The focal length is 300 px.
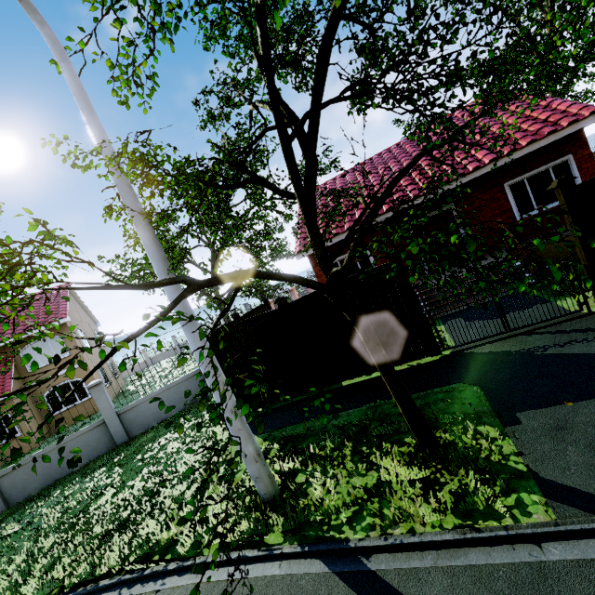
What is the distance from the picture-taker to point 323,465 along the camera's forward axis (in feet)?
16.3

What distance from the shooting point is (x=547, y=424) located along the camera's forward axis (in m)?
3.86

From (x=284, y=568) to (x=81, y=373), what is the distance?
20.7 meters

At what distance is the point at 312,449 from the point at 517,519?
3121 millimetres

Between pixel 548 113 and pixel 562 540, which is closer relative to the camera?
pixel 562 540

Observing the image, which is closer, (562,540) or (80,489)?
(562,540)

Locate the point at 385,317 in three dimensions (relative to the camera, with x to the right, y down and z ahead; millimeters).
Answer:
(2045, 465, 6926)

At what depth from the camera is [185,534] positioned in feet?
16.2

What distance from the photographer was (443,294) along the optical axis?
2.85 metres

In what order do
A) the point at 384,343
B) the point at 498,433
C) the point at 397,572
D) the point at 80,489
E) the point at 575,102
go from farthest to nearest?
the point at 575,102 → the point at 80,489 → the point at 384,343 → the point at 498,433 → the point at 397,572

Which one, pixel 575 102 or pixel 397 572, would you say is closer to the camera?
pixel 397 572

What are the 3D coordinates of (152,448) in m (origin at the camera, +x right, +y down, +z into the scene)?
(-4.47, 4.67, 9.20)

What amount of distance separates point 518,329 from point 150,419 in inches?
483

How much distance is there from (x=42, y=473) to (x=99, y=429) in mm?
1991

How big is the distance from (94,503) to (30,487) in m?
4.96

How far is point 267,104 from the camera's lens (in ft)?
14.6

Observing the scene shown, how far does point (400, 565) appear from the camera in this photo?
309 centimetres

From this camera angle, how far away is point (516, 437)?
12.7 feet

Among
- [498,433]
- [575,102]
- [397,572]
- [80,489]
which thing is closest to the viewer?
[397,572]

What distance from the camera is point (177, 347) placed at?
3634cm

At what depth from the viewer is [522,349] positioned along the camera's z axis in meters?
5.66

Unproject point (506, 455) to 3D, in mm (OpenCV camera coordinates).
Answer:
(2612, 1972, 3723)

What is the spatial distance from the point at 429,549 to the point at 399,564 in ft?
1.17
